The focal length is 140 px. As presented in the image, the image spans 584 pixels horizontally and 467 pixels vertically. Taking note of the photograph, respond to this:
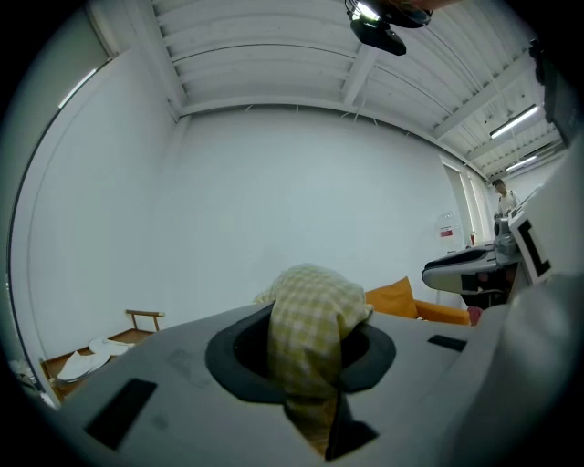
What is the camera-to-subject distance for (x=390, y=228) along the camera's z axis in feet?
3.752

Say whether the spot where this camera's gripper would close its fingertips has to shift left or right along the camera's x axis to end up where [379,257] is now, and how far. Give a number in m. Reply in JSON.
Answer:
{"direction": "right", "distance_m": 0.737}

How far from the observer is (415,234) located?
3.903 feet

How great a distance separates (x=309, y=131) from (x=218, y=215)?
3.847ft

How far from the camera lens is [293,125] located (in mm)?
1188

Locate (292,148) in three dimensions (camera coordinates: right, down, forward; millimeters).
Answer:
(-7, -766, 1133)

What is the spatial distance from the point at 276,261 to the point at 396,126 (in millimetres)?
2547

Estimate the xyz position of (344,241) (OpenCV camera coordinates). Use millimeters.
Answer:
(405, 68, 1052)

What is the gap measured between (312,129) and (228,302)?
1723 mm

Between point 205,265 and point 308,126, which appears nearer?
point 205,265

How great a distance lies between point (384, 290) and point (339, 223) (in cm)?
63.0

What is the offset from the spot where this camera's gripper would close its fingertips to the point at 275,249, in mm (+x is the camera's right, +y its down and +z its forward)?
(-136, 66, 854)

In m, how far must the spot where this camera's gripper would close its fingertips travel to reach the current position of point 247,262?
0.888

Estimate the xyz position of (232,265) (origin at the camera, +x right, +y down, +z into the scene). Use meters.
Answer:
(-0.426, 0.233, 0.902)

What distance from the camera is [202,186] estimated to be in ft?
3.149

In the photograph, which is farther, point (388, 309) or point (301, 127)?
point (301, 127)

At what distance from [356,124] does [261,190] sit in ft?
4.753

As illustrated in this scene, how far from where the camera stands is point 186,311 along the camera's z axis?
31.01 inches

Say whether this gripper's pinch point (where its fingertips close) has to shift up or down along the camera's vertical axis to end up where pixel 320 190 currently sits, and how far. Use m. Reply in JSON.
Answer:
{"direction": "up", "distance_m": 0.405}

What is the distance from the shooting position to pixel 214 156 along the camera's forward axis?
3.342 ft

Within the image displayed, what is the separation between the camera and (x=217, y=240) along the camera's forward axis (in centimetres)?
91.4

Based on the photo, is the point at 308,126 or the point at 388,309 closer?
the point at 388,309

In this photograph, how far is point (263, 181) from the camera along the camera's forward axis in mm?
1039

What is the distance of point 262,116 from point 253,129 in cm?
23.7

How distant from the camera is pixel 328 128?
1.250 meters
